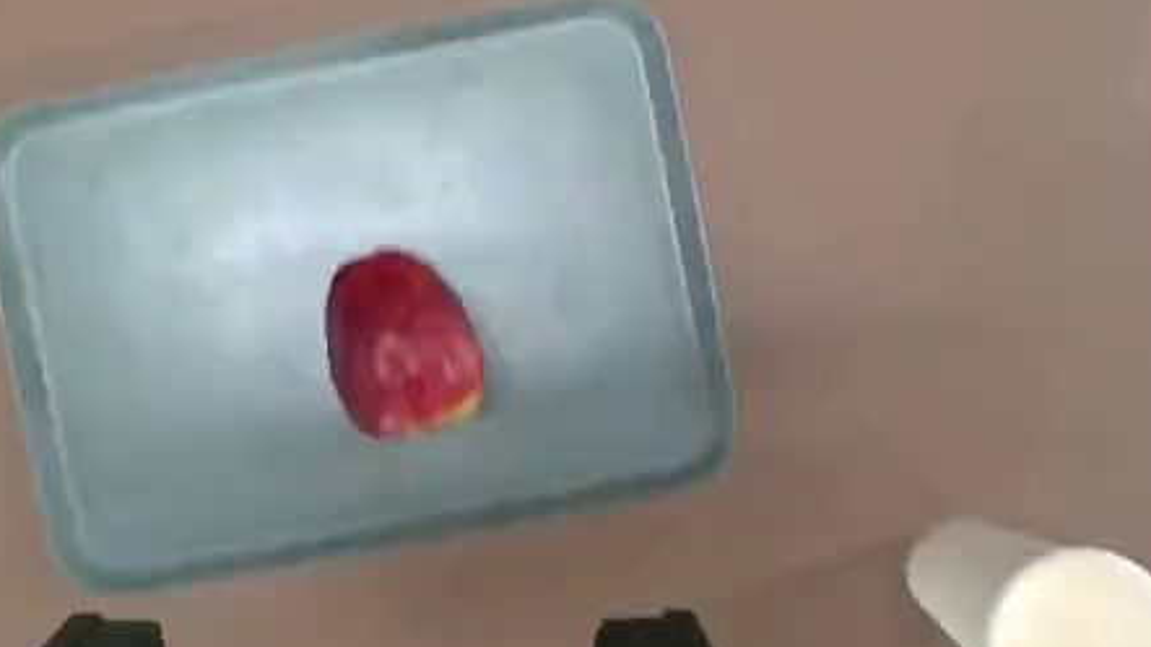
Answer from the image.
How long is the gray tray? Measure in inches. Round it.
Approximately 14 inches
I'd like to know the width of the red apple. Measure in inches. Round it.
Approximately 3 inches
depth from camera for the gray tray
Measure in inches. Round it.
Approximately 20 inches
